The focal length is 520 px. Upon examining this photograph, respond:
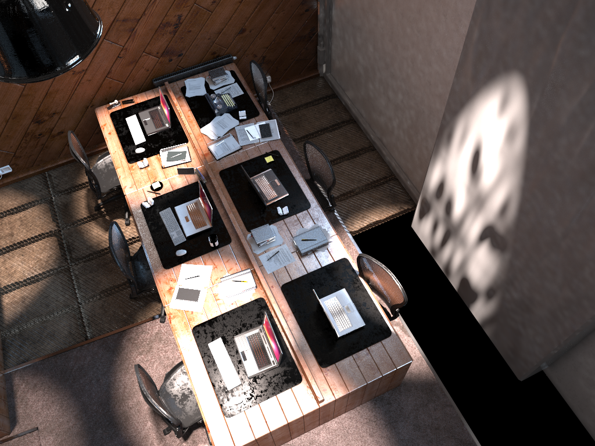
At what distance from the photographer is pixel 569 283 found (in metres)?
3.58

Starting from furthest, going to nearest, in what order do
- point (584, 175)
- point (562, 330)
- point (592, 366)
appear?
point (592, 366) > point (562, 330) > point (584, 175)

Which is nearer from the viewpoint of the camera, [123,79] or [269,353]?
[269,353]

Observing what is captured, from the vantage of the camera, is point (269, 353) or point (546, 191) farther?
point (269, 353)

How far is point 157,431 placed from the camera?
186 inches

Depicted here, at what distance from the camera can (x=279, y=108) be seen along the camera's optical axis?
22.6 feet

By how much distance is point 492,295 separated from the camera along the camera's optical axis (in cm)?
462

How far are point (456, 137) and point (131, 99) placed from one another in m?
3.75

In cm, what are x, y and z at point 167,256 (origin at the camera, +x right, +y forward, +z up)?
(-123, 487, -32)

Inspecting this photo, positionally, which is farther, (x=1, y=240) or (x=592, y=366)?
(x=1, y=240)

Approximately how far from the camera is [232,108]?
584 centimetres

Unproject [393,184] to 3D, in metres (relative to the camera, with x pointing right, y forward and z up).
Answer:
(1.14, 6.16, 0.46)

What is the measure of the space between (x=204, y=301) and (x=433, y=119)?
9.17 feet

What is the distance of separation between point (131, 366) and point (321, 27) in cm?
459

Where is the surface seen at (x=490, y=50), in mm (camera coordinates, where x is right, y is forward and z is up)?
(1281, 3416, 1146)

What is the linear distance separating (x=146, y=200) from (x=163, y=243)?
57cm

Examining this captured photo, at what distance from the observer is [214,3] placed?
225 inches

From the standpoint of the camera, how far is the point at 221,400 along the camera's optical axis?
13.6 ft

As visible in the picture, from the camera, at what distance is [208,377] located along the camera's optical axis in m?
4.25

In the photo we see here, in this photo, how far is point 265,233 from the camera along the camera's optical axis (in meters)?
4.87

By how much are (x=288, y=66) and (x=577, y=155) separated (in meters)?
4.56

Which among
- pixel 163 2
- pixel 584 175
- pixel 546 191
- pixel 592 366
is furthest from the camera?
pixel 163 2

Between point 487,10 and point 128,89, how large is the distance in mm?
4265
